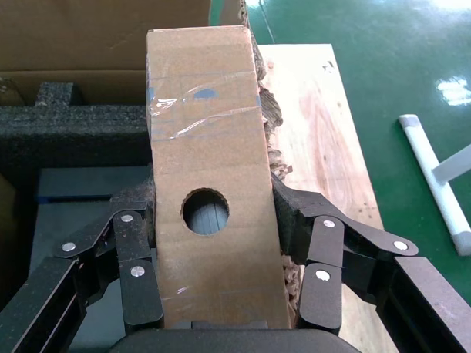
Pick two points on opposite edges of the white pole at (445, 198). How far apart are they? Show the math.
Real size ≈ 52.3 cm
Edge pixels: (409, 114), (470, 254)
Size in pixels = √((470 - 409)² + (254 - 114)²) = 153 px
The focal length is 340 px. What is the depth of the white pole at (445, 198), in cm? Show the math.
Depth = focal length · real size / size in pixels = 340 · 52.3 / 153 = 116.2 cm
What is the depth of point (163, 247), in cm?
13.5
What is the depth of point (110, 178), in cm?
45.0
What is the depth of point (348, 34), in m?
1.445
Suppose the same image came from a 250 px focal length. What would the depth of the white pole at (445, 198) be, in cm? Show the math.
Depth = focal length · real size / size in pixels = 250 · 52.3 / 153 = 85.5 cm
